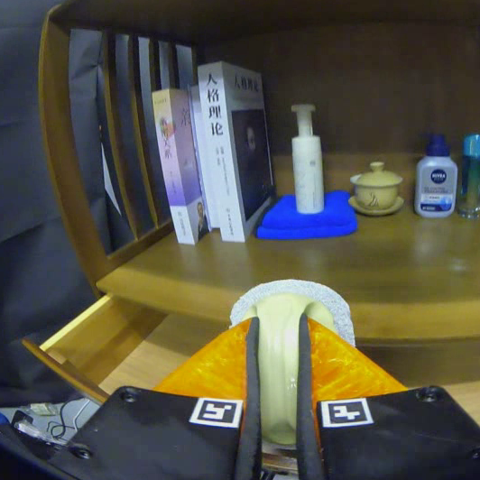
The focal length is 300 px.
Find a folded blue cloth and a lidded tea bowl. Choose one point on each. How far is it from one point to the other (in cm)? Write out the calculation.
Folded blue cloth: at (307, 219), depth ≈ 39.1 cm
Lidded tea bowl: at (376, 189), depth ≈ 40.9 cm
Offset across the image ≈ 11.3 cm
Depth offset = 40.9 − 39.1 = 1.8 cm
Straight-line distance = √(offset across the image² + depth offset²) = √(11.3² + 1.8²) = 11.4 cm
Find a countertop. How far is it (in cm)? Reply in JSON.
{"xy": [422, 273], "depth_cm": 27.3}
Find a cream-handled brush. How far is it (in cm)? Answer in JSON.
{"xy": [279, 336], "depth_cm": 11.7}
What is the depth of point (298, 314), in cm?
13.2
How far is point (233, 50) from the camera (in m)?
0.48
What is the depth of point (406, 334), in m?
0.20
